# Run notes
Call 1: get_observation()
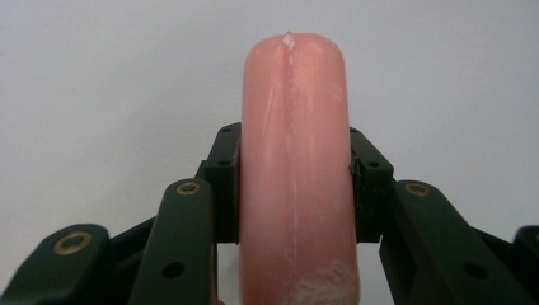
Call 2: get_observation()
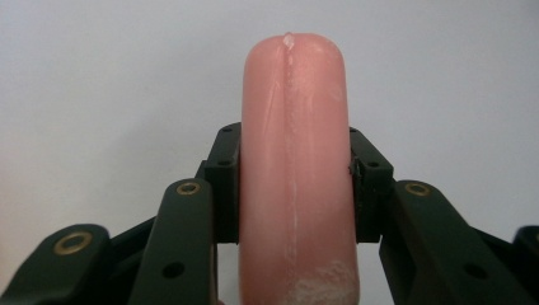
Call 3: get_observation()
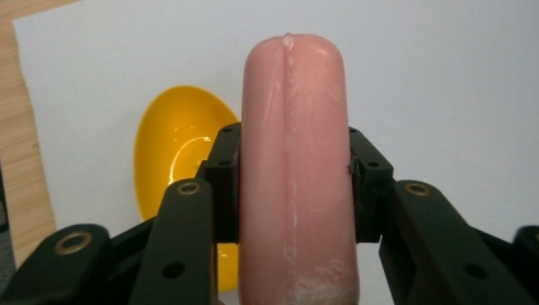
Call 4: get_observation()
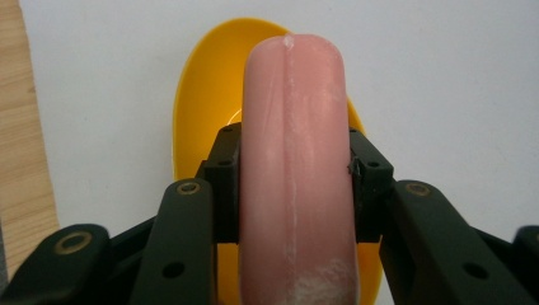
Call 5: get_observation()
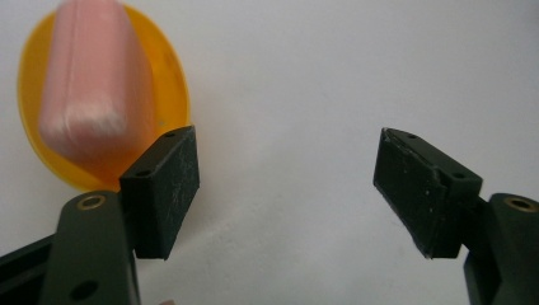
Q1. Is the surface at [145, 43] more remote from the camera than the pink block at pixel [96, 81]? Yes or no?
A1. Yes.

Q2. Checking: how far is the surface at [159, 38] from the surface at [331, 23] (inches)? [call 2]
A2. Approx. 5.0 inches.

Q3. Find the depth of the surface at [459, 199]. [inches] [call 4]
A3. Approx. 6.2 inches.

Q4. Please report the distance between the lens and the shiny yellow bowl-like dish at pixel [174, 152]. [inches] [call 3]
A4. Approx. 7.5 inches.

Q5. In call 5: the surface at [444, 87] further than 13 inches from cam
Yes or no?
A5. No.

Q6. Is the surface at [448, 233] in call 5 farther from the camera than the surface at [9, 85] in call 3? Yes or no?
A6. No.

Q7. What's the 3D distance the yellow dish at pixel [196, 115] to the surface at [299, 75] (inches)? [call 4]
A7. Approx. 2.5 inches.

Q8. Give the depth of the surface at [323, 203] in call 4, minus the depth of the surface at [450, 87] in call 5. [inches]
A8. -7.6 inches.

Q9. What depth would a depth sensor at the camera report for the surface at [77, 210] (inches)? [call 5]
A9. Approx. 2.7 inches.

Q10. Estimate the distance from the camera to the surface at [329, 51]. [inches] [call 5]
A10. Approx. 9.9 inches.

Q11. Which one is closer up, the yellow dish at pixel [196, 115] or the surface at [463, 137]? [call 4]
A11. The yellow dish at pixel [196, 115].

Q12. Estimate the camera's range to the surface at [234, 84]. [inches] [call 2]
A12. Approx. 7.4 inches.

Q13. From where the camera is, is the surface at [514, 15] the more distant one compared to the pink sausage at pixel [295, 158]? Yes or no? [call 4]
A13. Yes.

